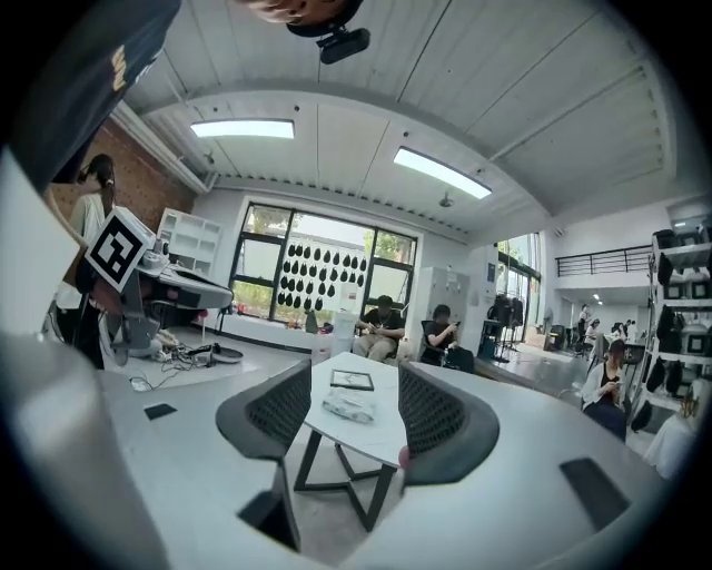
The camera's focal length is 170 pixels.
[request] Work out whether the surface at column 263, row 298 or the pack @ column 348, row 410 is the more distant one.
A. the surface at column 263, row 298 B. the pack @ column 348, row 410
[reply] A.
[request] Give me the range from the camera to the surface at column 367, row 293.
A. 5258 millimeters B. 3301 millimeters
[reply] B.
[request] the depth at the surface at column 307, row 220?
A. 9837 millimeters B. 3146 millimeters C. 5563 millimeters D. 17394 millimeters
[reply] B.
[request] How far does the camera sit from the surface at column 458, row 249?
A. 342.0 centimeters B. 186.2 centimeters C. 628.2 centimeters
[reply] A.
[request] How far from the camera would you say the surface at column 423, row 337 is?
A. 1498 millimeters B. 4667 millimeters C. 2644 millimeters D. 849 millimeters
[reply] C.
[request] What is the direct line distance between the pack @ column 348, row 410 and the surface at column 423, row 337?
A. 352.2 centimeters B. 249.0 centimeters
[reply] B.
